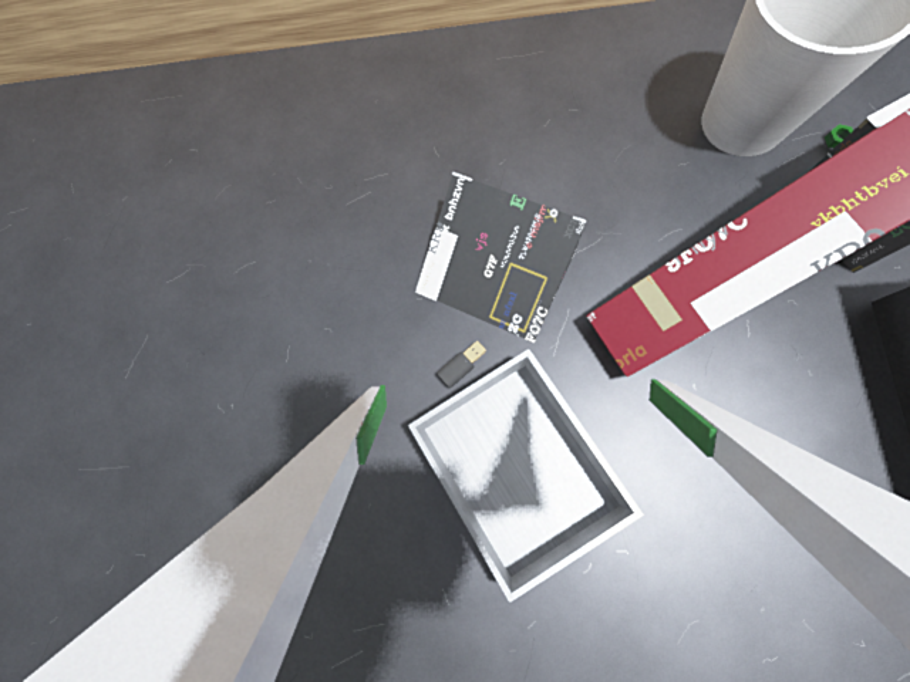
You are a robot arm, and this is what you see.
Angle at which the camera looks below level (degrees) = 75 deg
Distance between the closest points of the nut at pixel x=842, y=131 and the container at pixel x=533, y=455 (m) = 0.245 meters
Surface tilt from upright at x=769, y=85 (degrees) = 7 deg
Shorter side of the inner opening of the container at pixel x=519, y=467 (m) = 0.074 meters
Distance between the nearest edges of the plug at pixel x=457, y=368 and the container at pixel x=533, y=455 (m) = 0.010 meters
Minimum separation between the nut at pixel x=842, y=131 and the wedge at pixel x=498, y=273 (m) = 0.179 meters
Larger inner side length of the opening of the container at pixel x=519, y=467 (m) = 0.097 meters
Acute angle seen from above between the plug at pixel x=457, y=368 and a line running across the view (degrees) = 41 deg
